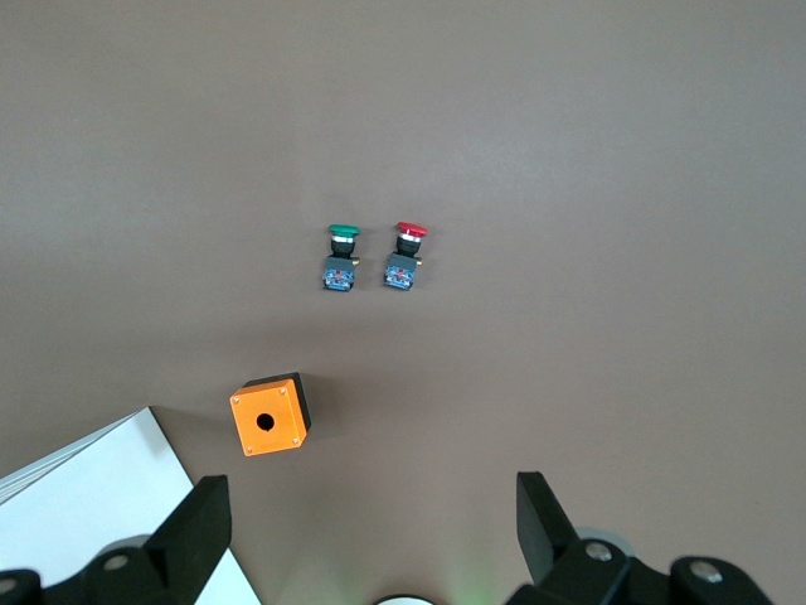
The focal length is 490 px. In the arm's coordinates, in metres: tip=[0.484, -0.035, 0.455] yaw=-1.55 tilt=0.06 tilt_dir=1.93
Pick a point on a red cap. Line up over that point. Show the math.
Red cap: pixel (412, 230)
Where the gripper would land: (413, 302)
Gap right in the picture ~ 0.000 m
Gap up in the picture ~ 0.090 m
Picture right, in the arm's axes = (cos(yaw), sin(yaw)) = (cos(-1.55), sin(-1.55)) = (0.021, -1.000)
Picture up, in the arm's axes = (-sin(yaw), cos(yaw)) = (1.000, 0.021)
Move = gap right * picture right + gap up * picture up = 0.000 * (0.021, -1.000) + 0.090 * (1.000, 0.021) = (0.090, 0.002) m
New position = tip + move = (0.484, -0.035) + (0.090, 0.002) = (0.574, -0.033) m
Distance to move = sqrt(0.090**2 + 0.002**2) = 0.090 m
Already lined up (within 0.02 m)? 0.090 >= 0.02, so no
